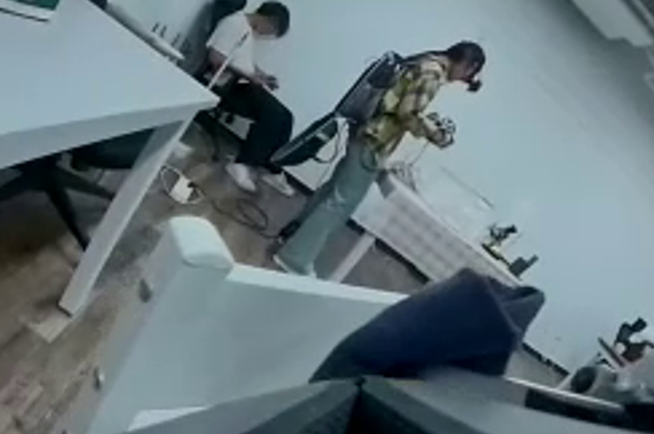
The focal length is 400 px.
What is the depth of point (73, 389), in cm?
77.7
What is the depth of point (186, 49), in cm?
254.2
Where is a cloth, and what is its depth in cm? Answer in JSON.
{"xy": [250, 100], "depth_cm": 259.4}
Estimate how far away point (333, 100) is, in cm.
316.9
